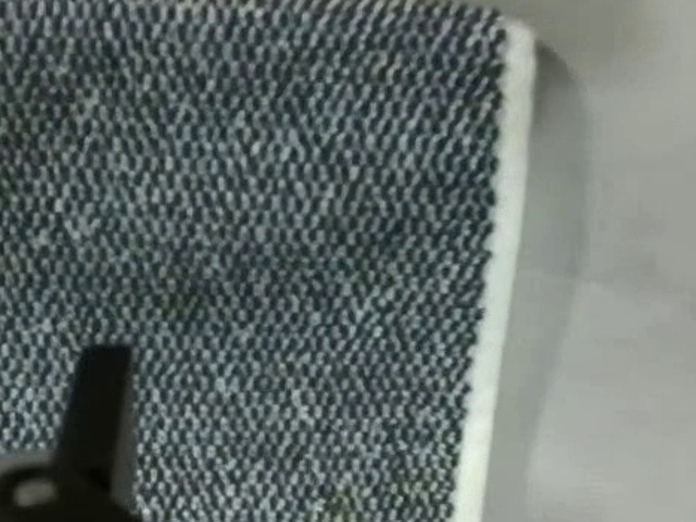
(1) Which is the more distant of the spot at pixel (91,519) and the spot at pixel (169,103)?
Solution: spot at pixel (169,103)
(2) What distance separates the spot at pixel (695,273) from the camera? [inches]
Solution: 10.4
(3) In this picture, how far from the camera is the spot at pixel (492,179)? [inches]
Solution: 9.1
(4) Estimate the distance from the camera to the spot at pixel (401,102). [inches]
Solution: 8.9
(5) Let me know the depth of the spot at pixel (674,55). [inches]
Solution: 9.7
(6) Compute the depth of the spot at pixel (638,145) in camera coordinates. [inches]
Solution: 10.0
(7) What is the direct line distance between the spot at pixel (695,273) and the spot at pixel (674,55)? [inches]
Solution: 2.0
